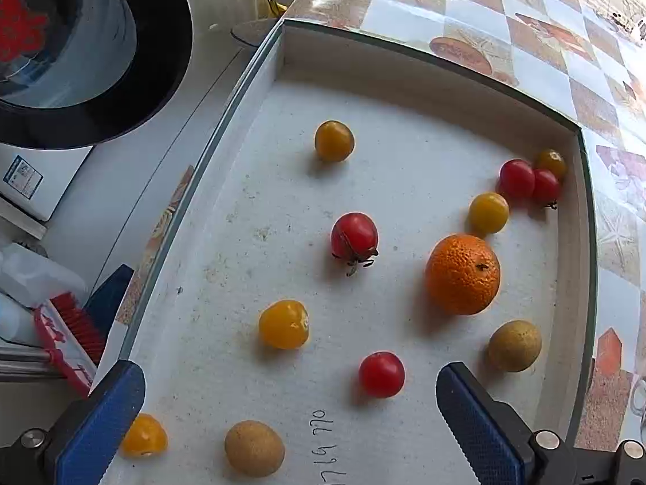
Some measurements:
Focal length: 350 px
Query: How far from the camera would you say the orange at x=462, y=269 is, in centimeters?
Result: 13.8 centimeters
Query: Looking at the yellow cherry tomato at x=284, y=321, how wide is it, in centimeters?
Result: 2.1 centimeters
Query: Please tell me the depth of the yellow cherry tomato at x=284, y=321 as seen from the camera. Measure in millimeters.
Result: 147 millimeters
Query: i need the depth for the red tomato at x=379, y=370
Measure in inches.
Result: 5.5 inches
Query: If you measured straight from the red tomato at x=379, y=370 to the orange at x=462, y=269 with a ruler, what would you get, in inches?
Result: 2.2 inches
